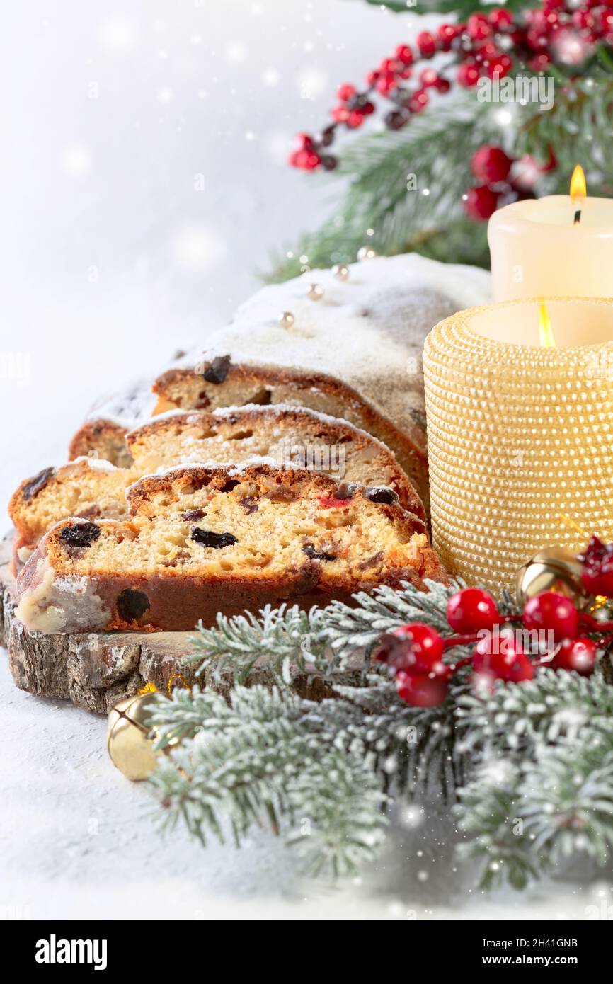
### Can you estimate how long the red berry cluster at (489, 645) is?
Approx. 6.4cm.

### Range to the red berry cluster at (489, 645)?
Approx. 49.2cm.

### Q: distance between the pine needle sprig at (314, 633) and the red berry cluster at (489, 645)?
Approx. 6.2cm.

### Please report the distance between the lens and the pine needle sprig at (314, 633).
Approx. 53.2cm.

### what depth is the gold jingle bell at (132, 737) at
Approx. 53.3cm.

